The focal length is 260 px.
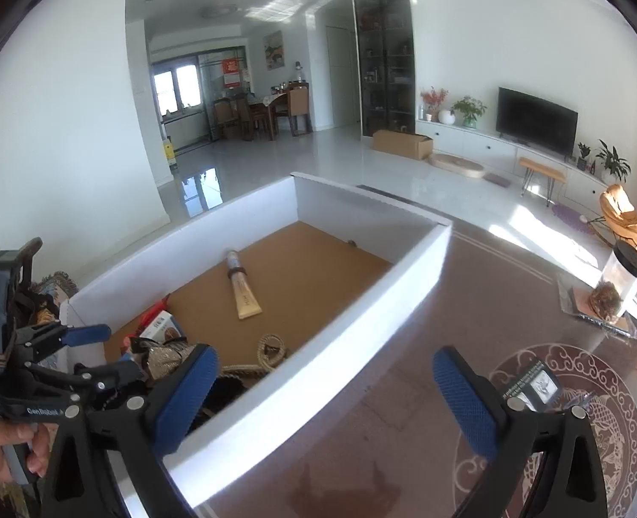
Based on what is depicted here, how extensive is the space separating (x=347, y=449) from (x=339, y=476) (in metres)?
0.030

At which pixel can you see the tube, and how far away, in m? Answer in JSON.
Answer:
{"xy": [242, 290], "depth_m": 0.355}

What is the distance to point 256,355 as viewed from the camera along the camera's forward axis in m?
0.285

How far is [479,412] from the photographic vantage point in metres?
0.060

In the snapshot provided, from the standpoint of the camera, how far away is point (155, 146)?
252.5cm

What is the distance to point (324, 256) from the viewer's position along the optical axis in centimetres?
43.0

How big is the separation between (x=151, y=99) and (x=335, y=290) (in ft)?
11.004

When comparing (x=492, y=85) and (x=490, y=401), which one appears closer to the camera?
(x=490, y=401)

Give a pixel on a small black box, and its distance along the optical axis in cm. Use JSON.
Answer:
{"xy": [532, 384], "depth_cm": 18.3}

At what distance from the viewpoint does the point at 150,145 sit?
2.467 metres

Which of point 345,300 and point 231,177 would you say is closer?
point 345,300

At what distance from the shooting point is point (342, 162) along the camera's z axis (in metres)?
2.587

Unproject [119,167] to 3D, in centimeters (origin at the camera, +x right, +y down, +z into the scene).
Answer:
(-133.9, -63.1, 130.5)

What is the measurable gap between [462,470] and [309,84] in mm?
4580

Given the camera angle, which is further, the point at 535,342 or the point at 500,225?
the point at 500,225

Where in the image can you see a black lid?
[629,258]

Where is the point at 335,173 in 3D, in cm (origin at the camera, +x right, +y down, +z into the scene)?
(15.9, -79.0, 233.3)

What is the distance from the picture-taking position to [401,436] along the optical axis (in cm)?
20.5

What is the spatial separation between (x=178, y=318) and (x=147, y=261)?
0.097 meters

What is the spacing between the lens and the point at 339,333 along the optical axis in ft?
0.641
